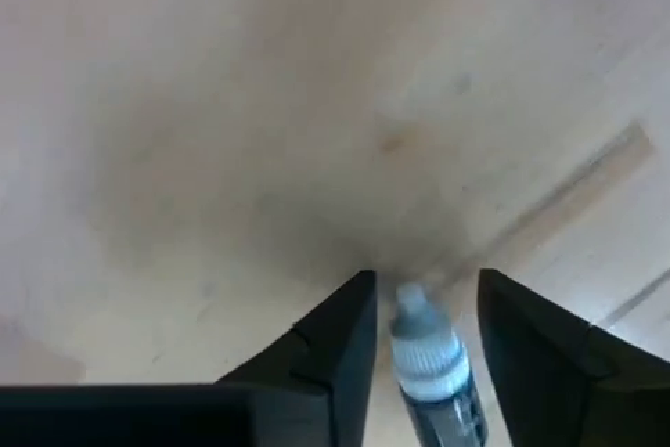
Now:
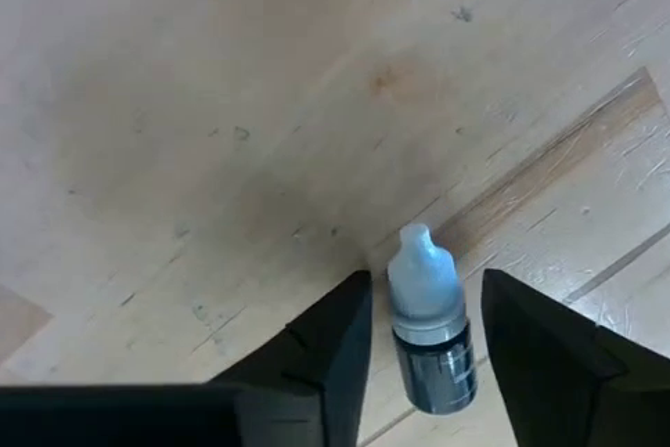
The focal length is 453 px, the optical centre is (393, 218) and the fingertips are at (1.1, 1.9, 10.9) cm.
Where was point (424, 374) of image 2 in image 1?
[433, 422]
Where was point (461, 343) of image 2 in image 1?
[466, 394]
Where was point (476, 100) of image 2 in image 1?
[478, 159]
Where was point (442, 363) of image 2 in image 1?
[450, 416]
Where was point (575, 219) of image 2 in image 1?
[581, 264]
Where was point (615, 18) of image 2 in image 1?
[606, 81]
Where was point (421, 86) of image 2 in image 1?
[426, 148]
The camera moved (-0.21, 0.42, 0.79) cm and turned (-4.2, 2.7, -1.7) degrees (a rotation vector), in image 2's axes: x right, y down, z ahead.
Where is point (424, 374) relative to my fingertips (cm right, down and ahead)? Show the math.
In image 1: (433, 422)
Lens distortion: small, but the parallax is too slight for a reliable depth
Estimated depth ≈ 10.4 cm
Right of the camera = (x - centre x) * depth / focal length = (424 - 393) * 10.4 / 453 = 0.7 cm
Down from the camera = (y - centre y) * depth / focal length = (374 - 218) * 10.4 / 453 = 3.6 cm
Offset = (right, down, depth) - fingertips = (0.7, 3.6, 10.4) - (1.1, 1.9, 10.9) = (-0.4, 1.7, -0.5) cm
If I closed now, would that point be between the fingertips? maybe
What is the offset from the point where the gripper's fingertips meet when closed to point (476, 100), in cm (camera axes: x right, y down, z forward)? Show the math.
In image 1: (478, 159)
Lens distortion: small
Corrected for the turn = (478, 159) rotated by (4.2, -2.7, 1.7) degrees = (459, 128)
Disparity in y = 128 - 100 = 28 px
Pixels from centre = 128 - 218 = -90 px
Depth = (focal length * move down - pixels from centre * move ahead) / disparity = (453 * 0.42 - (-90) * 0.79) / 28 = (190.26 - (-71.1)) / 28 = 261.36 / 28 = 9.3 cm
Right of the camera = (x - centre x) * depth / focal length = (476 - 393) * 9.3 / 453 = 1.7 cm
Down from the camera = (y - centre y) * depth / focal length = (100 - 218) * 9.3 / 453 = -2.4 cm
Offset = (right, down, depth) - fingertips = (1.7, -2.4, 9.3) - (1.1, 1.9, 10.9) = (0.6, -4.3, -1.6) cm
If I closed now, would that point be between the fingertips? no
